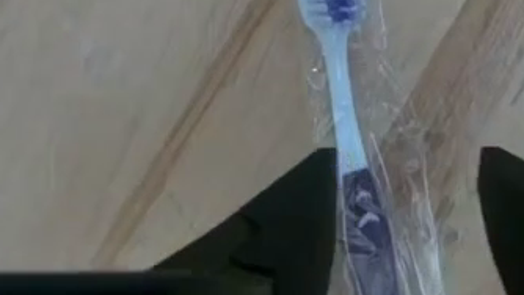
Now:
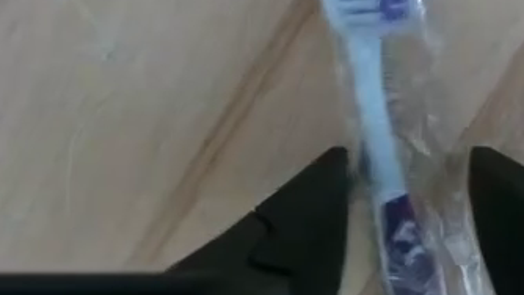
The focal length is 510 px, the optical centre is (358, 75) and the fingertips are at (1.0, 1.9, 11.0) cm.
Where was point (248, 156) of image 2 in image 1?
[209, 142]
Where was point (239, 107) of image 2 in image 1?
[202, 100]
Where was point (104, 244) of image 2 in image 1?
[82, 228]
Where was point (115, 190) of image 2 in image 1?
[92, 178]
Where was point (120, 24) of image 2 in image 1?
[96, 32]
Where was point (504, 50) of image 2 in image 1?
[426, 48]
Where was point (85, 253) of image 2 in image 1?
[66, 235]
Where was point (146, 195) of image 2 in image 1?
[120, 181]
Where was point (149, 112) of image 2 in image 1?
[123, 107]
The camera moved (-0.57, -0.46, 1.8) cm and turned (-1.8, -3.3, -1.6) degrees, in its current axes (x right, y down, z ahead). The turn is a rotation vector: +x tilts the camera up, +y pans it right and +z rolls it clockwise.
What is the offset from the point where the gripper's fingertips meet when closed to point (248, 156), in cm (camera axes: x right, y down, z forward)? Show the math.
Same point in image 1: (209, 142)
Lens distortion: small
Corrected for the turn = (209, 142) rotated by (1.8, 3.3, 1.6) degrees = (239, 121)
Parallax in y = 121 - 156 = -35 px
Pixels from centre = 121 - 75 = 46 px
Depth = (focal length * move down - pixels from centre * move ahead) / parallax = (510 * (-0.46) - 46 * 1.8) / (-35) = (-234.6 - 82.8) / (-35) = -317.4 / (-35) = 9.1 cm
Right of the camera = (x - centre x) * depth / focal length = (248 - 358) * 9.1 / 510 = -2.0 cm
Down from the camera = (y - centre y) * depth / focal length = (156 - 75) * 9.1 / 510 = 1.4 cm
Offset = (right, down, depth) - fingertips = (-2.0, 1.4, 9.1) - (1.0, 1.9, 11.0) = (-3.0, -0.5, -1.9) cm
Would closing now pinch that exact spot? maybe
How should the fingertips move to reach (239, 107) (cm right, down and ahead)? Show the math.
Same point in image 1: (202, 100)
Lens distortion: small
Corrected for the turn = (202, 100) rotated by (1.8, 3.3, 1.6) degrees = (233, 80)
Parallax in y = 80 - 107 = -27 px
Pixels from centre = 80 - 75 = 5 px
Depth = (focal length * move down - pixels from centre * move ahead) / parallax = (510 * (-0.46) - 5 * 1.8) / (-27) = (-234.6 - 9) / (-27) = -243.6 / (-27) = 9.0 cm
Right of the camera = (x - centre x) * depth / focal length = (239 - 358) * 9.0 / 510 = -2.1 cm
Down from the camera = (y - centre y) * depth / focal length = (107 - 75) * 9.0 / 510 = 0.6 cm
Offset = (right, down, depth) - fingertips = (-2.1, 0.6, 9.0) - (1.0, 1.9, 11.0) = (-3.1, -1.3, -2.0) cm
Would closing now pinch that exact spot? no
